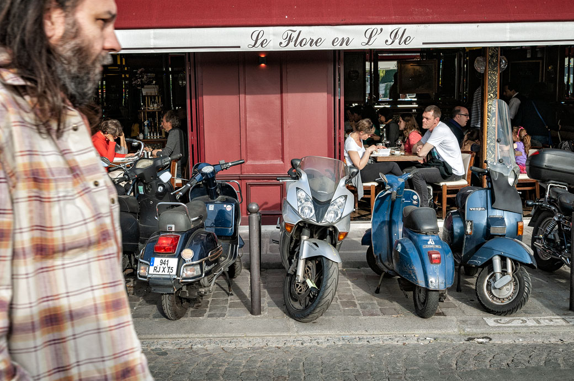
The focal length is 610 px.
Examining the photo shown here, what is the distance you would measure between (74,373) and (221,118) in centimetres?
709

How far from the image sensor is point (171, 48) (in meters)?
7.60

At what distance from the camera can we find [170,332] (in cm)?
488

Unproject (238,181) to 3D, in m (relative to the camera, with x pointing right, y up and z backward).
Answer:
(-0.68, 0.13, -8.49)

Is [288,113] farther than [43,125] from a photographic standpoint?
Yes

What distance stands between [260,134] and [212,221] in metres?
2.89

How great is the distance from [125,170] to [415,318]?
3033mm

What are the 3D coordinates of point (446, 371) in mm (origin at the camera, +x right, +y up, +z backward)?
(1072, -1218, -4086)

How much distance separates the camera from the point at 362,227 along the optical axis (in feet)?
28.2

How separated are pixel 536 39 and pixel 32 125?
750 centimetres

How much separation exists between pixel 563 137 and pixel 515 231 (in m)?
7.80

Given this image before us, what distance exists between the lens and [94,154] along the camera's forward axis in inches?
62.7

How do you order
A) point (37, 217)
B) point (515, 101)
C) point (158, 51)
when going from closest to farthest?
point (37, 217) < point (158, 51) < point (515, 101)

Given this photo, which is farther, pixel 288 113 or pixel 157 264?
pixel 288 113

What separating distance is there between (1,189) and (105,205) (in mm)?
268

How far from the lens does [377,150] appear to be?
9.18 metres

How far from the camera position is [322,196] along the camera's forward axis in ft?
16.3

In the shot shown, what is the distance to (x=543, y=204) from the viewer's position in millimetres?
6176

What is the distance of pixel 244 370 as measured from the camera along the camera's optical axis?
4180 millimetres

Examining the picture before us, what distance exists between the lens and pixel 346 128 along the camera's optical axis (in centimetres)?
1115

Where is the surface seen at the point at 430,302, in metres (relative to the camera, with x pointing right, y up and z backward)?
(1.15, -0.90, -4.88)

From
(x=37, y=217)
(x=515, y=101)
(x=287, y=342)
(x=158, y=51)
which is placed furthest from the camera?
(x=515, y=101)
